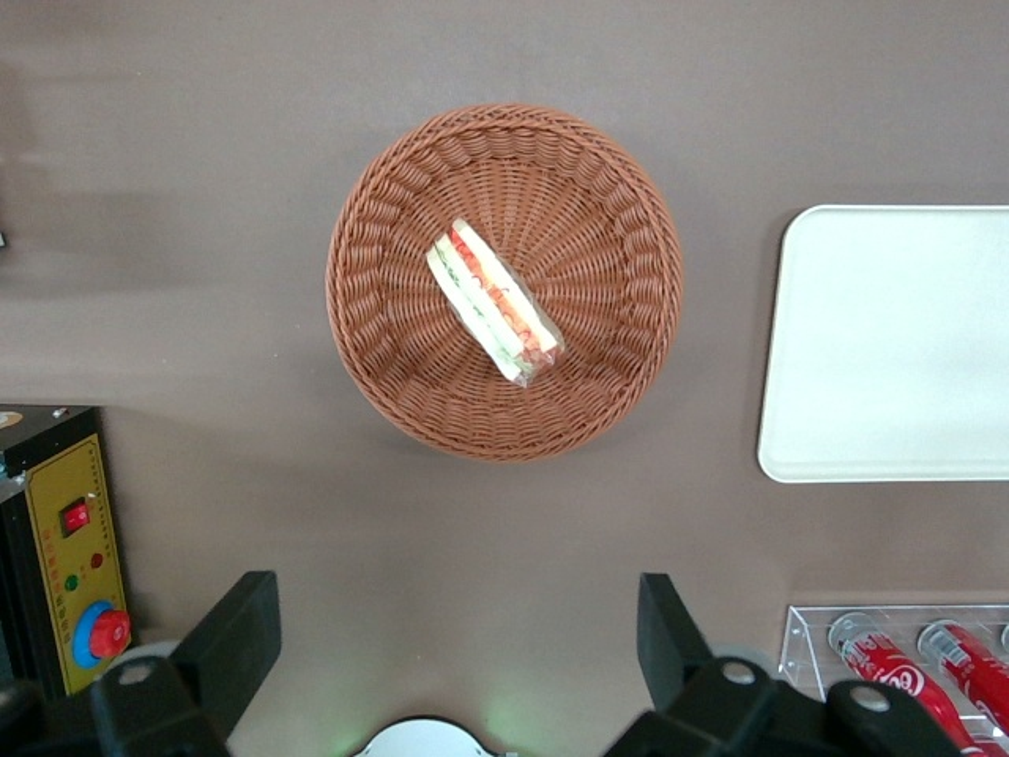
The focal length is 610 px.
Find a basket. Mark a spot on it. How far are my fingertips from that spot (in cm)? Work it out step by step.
Where the fingertips would meet: at (463, 582), depth ~ 16.3 cm
Basket: at (562, 204), depth ~ 52.4 cm
Ahead = object depth - fingertip depth = 52.4 - 16.3 = 36.1 cm
Right of the fingertips ~ 5.8 cm
Down from the fingertips ~ -20.9 cm
Total distance = sqrt(ahead**2 + right**2 + down**2) = sqrt(36.1**2 + 5.8**2 + (-20.9)**2) = 42.1 cm
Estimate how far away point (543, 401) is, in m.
0.568
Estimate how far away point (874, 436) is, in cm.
60.3
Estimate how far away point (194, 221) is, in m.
0.534
